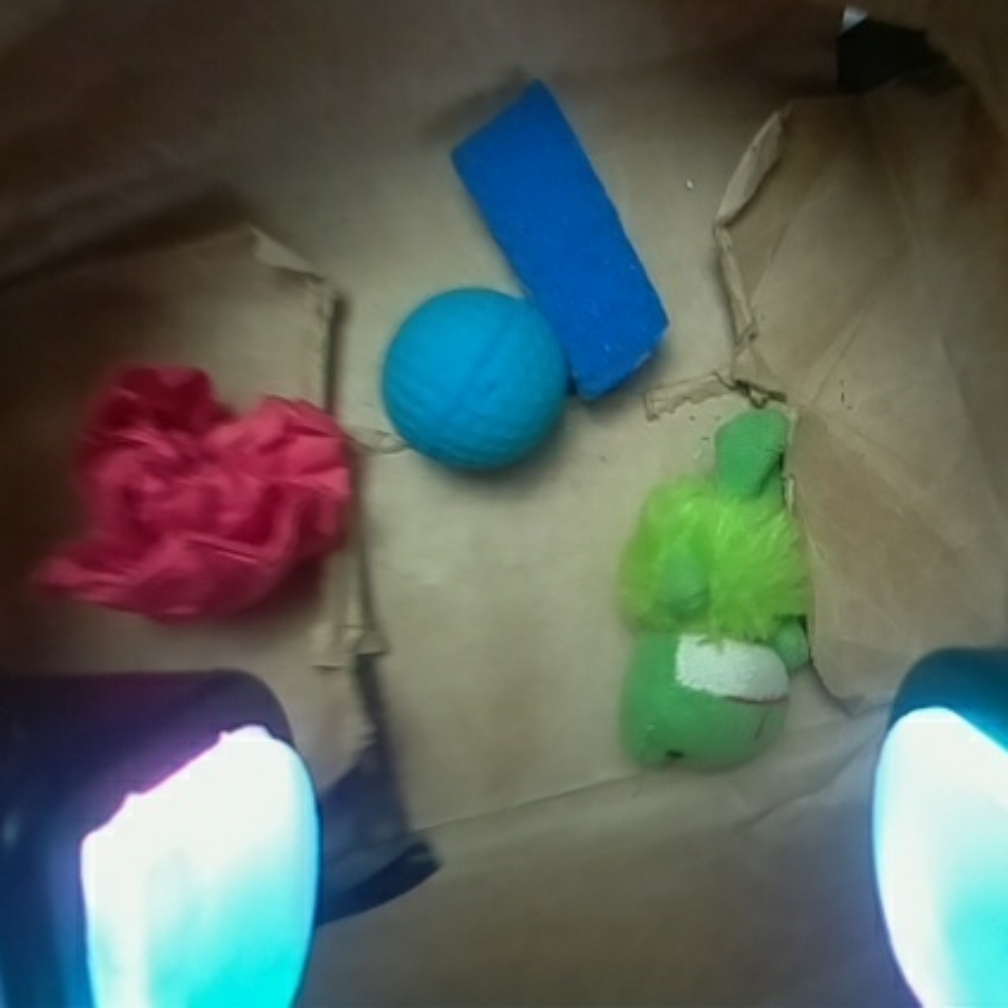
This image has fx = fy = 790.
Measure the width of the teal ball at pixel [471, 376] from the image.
3.8 centimeters
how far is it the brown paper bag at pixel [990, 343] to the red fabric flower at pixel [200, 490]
17.9 centimeters
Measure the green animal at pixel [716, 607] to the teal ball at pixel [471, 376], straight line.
6.7 centimeters
